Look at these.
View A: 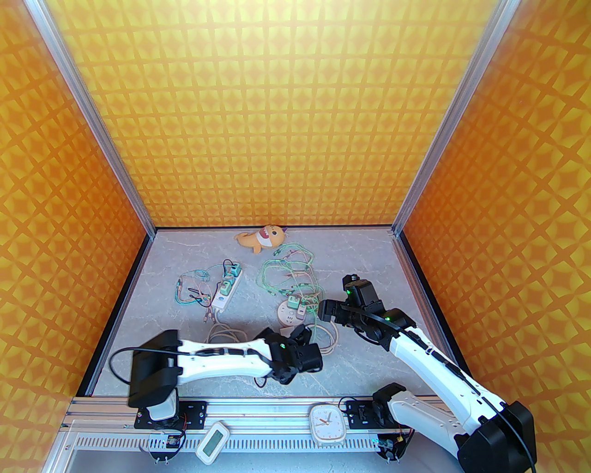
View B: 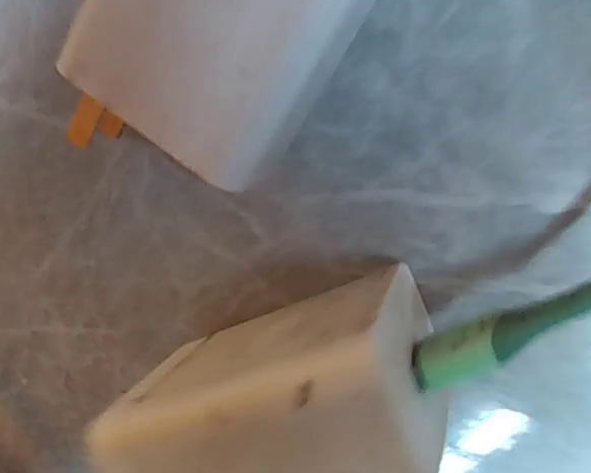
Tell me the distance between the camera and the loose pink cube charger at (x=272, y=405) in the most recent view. 9.3 centimeters.
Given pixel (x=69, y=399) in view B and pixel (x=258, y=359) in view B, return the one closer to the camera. Closer: pixel (x=258, y=359) in view B
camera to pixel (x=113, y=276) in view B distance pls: That's 16.8 centimeters.
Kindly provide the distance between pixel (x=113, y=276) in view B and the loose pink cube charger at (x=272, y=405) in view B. They're about 8.8 centimeters apart.
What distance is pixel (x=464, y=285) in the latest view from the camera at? Its depth is about 14.5 centimeters.
